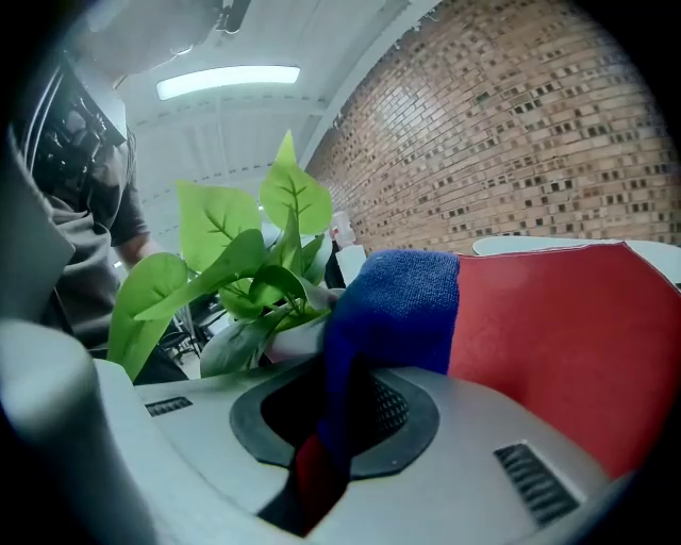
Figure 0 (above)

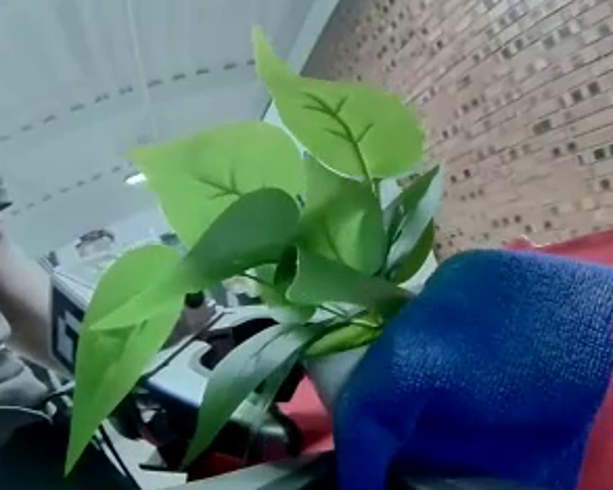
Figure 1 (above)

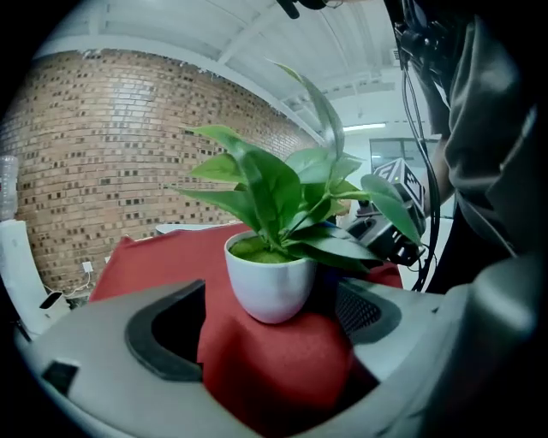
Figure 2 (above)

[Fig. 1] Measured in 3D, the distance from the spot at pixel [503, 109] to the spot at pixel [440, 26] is 2.1 ft.
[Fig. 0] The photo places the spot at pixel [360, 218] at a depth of 7.1 ft.
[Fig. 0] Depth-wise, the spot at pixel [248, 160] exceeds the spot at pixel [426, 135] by 5.5 ft.
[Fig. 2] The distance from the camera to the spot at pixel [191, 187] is 4.2 ft.
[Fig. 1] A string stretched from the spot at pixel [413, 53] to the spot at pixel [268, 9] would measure 6.1 ft.
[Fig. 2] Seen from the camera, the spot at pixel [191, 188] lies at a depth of 4.2 ft.
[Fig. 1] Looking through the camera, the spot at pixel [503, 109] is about 4.5 ft away.
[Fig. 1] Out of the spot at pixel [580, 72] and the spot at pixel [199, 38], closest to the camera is the spot at pixel [580, 72].
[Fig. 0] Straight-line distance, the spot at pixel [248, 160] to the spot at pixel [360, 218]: 8.9 ft.
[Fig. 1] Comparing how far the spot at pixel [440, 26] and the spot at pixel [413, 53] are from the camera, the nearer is the spot at pixel [440, 26].
